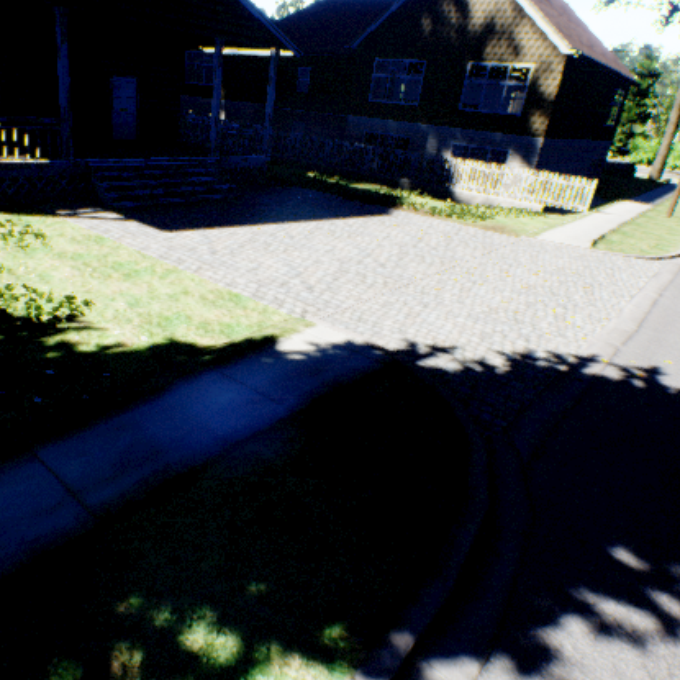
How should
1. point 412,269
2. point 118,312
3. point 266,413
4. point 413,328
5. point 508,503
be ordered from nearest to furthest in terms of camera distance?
point 508,503 → point 266,413 → point 118,312 → point 413,328 → point 412,269

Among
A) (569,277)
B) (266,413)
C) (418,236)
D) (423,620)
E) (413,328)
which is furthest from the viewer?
(418,236)

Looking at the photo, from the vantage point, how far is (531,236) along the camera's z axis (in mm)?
15726

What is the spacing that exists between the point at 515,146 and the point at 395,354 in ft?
68.3

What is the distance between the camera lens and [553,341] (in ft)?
28.0

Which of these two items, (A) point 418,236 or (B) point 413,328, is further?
(A) point 418,236

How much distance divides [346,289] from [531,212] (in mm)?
13907

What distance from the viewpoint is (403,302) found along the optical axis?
9.25 m

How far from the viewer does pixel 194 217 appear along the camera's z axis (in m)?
13.0

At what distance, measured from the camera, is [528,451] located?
5.67 metres

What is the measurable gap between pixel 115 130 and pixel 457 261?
1374 cm

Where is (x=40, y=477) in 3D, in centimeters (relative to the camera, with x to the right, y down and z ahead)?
(-240, 109, 396)

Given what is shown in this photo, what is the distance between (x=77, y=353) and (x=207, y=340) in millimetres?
1632

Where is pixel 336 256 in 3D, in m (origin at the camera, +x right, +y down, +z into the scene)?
(-0.13, -1.86, 11.40)

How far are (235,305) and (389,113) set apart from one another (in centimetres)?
2260

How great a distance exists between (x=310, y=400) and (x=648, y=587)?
124 inches

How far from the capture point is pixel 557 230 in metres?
17.1

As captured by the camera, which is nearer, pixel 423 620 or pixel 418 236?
pixel 423 620

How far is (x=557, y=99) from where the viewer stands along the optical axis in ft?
77.5

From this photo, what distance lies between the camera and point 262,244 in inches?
451

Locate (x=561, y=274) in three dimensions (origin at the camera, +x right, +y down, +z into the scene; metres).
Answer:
(4.75, -1.50, 12.21)

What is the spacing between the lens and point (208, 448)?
15.3 ft

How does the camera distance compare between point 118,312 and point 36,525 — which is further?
point 118,312
